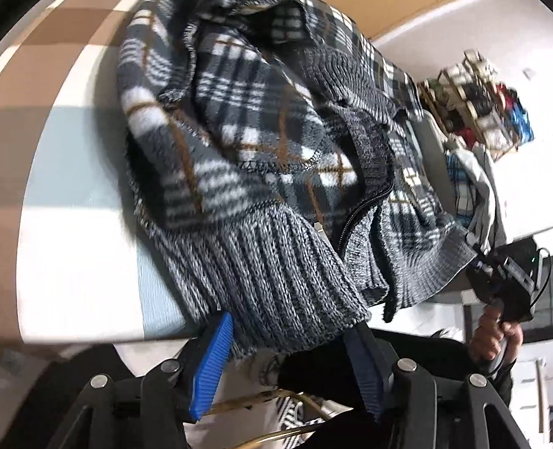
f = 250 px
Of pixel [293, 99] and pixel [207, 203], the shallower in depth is pixel [207, 203].
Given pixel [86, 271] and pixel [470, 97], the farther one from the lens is pixel [470, 97].
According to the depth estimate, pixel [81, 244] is 98 mm from the camera.
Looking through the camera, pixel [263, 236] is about 116 mm away.
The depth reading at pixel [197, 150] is 112 mm.
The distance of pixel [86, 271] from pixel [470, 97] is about 1747 mm.
